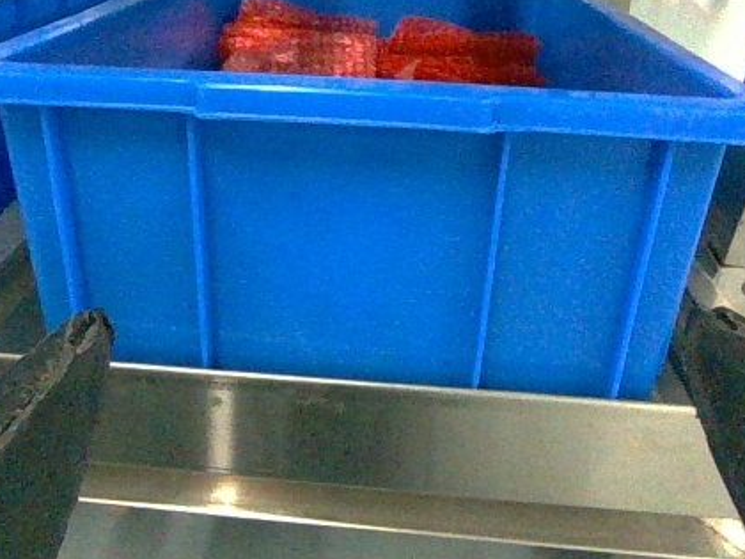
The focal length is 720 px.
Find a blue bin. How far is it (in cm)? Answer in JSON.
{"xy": [307, 226], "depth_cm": 33.1}
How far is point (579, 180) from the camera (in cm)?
30.7
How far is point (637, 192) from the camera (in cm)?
30.8
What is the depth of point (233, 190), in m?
0.328
